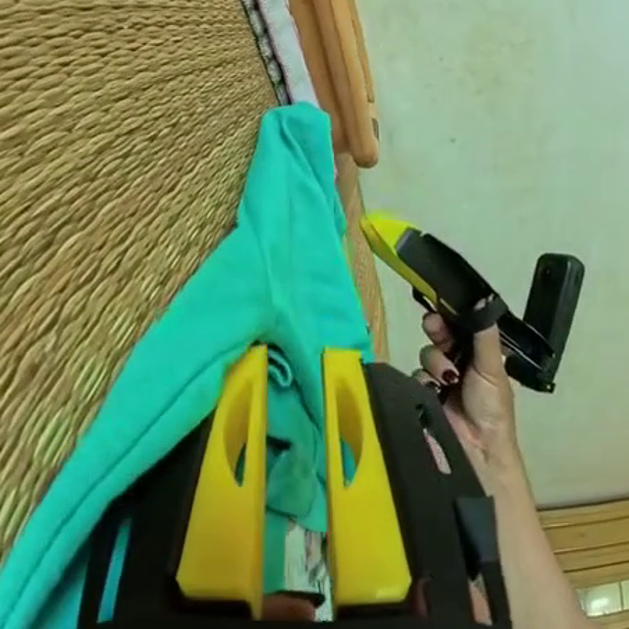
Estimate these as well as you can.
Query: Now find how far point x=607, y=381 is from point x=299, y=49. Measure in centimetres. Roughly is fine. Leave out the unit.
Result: 157
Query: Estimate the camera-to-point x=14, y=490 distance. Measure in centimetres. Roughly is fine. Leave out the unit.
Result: 8
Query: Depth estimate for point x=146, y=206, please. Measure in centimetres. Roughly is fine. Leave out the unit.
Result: 17
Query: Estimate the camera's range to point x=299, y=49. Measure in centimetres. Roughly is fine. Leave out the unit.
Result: 39
